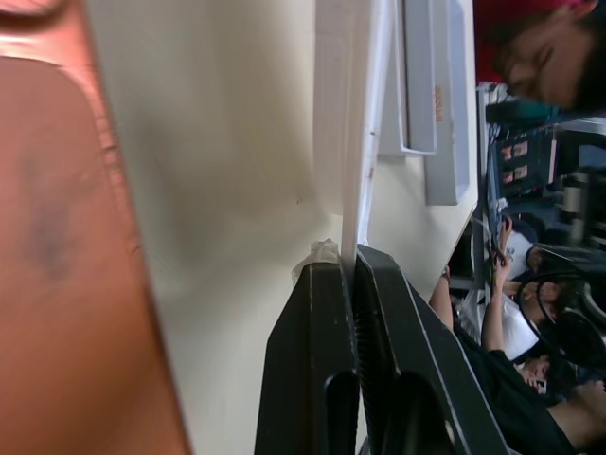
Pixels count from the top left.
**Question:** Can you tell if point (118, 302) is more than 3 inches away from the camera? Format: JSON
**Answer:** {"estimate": true}

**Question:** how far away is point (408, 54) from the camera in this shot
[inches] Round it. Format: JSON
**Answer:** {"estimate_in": 10}

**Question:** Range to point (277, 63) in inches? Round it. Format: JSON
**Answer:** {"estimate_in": 6}

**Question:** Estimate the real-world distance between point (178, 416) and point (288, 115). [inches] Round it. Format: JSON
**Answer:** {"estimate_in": 4}

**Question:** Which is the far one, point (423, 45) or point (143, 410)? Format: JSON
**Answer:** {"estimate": "point (423, 45)"}

